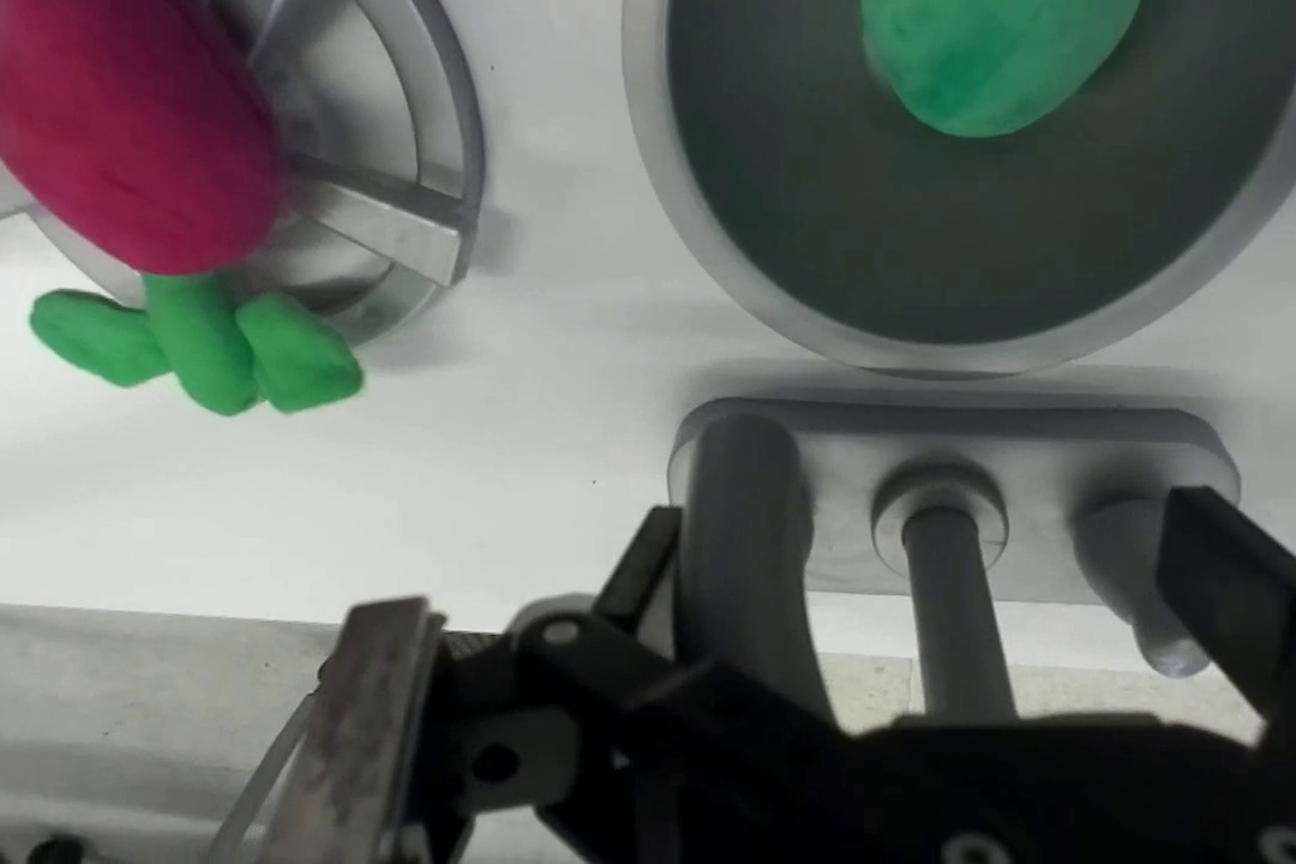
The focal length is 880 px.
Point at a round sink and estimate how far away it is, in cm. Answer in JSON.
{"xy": [960, 307], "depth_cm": 23.3}
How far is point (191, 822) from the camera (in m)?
1.395
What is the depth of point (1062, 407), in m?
0.250
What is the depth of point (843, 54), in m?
0.212
